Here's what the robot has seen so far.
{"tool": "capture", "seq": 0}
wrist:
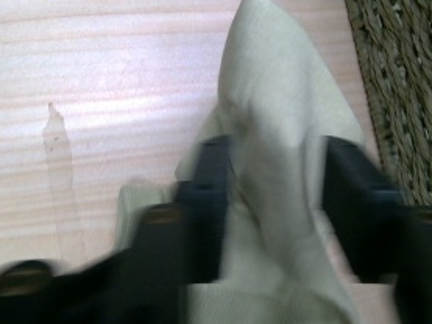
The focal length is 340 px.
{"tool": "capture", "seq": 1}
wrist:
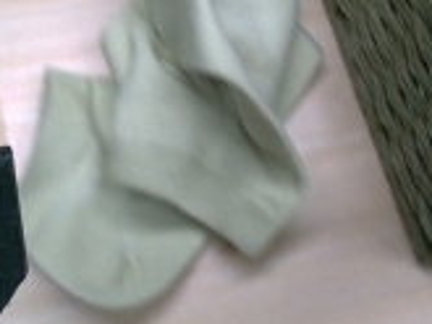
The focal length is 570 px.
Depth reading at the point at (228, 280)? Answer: About 210mm
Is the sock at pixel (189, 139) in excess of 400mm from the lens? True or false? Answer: False
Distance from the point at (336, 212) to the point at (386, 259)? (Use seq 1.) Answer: About 26mm
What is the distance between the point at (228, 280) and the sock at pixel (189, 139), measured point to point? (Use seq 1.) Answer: About 56mm
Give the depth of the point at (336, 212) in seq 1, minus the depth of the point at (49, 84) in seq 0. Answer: 62mm
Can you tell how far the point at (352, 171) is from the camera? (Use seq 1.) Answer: About 227mm
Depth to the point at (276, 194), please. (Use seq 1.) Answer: About 219mm
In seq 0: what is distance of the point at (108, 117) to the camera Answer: About 158mm
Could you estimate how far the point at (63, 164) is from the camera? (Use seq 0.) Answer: About 155mm
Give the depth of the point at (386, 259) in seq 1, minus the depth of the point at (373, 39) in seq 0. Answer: 62mm
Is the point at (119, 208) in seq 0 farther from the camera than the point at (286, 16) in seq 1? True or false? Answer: False
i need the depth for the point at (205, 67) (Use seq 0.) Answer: About 164mm
